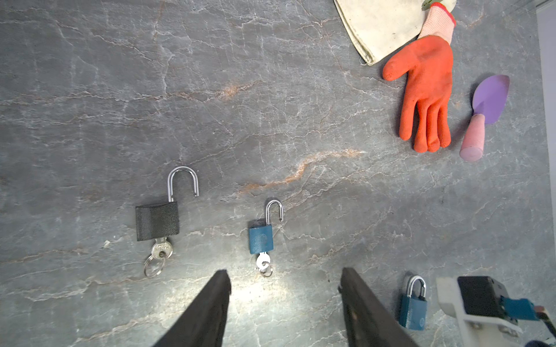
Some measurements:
### If the arm jogs its gripper a bit to the right in the camera image, does that move it away from or toward the orange glove?
Toward.

### Which edge of the image, right or left, is the gripper closer to than the orange glove is?
Left.

